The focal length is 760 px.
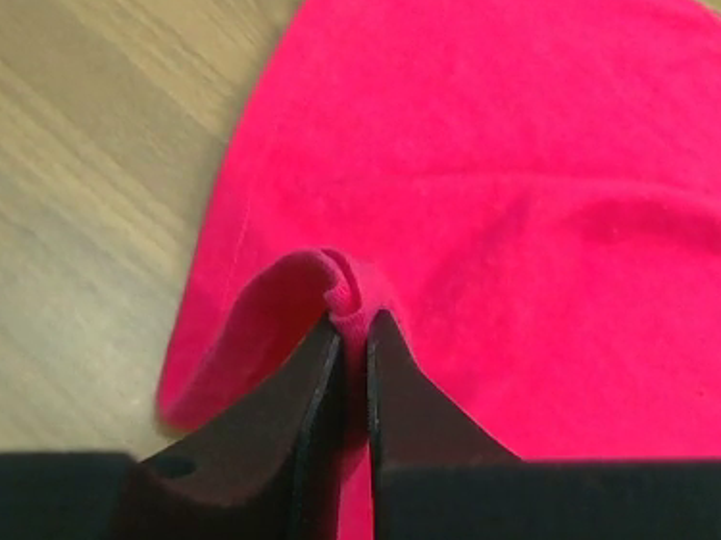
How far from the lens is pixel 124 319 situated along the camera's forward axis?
249mm

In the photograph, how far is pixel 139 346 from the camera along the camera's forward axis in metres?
0.248

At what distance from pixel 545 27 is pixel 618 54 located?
0.039m

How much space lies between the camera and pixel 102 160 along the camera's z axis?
0.843 ft

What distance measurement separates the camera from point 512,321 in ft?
0.953

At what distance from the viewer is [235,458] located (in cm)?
7.9

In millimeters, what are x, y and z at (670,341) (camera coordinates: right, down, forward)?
(130, 30, 313)

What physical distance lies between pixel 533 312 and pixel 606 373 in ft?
0.130

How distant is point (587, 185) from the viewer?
0.994 feet

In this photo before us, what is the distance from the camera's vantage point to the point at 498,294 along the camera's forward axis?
29.1 cm

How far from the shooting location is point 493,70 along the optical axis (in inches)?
12.34

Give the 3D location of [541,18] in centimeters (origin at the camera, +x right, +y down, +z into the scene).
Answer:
(8.1, -11.2, 32.7)

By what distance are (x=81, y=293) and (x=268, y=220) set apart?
0.218 ft

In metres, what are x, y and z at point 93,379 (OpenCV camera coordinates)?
(-0.084, 0.034, 0.242)

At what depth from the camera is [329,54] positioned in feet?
0.956

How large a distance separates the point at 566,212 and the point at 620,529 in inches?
11.11

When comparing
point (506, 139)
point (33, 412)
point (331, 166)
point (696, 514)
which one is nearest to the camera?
point (696, 514)

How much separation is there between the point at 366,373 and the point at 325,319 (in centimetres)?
3.1

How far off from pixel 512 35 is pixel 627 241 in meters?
0.101

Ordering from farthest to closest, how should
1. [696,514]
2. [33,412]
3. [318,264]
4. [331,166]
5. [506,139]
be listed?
[506,139], [331,166], [33,412], [318,264], [696,514]

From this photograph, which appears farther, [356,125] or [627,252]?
[627,252]

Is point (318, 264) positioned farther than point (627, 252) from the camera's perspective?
No

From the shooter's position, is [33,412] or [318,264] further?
[33,412]
